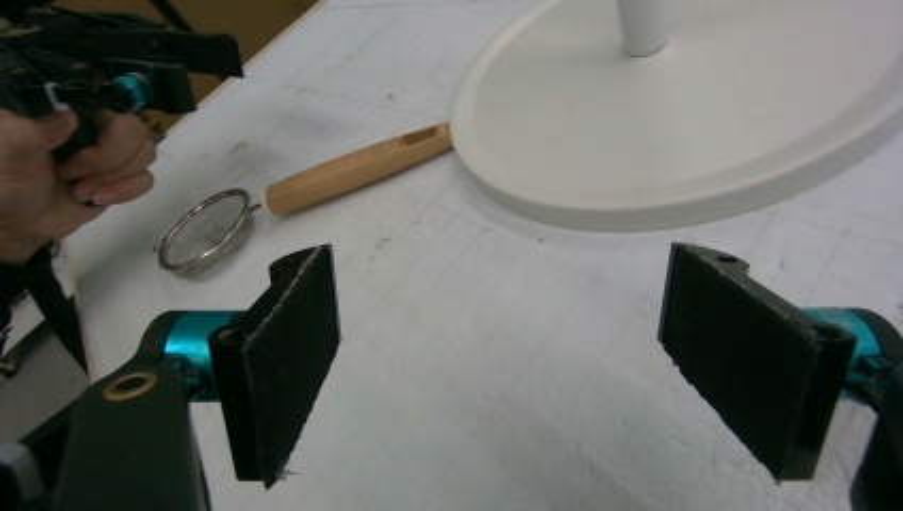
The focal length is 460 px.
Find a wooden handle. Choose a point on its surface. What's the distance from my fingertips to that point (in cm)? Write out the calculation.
Where the fingertips would meet: pixel (487, 282), depth ≈ 11.2 cm
Wooden handle: pixel (380, 160), depth ≈ 25.7 cm
Ahead = object depth - fingertip depth = 25.7 - 11.2 = 14.5 cm
Right of the fingertips ≈ -4.8 cm
Down from the fingertips ≈ -5.9 cm
Total distance = √(ahead² + right² + down²) = √(14.5² + (-4.8)² + (-5.9)²) = 16.4 cm
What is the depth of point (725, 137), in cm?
16.8
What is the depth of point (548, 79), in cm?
23.8
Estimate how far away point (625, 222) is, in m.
0.171
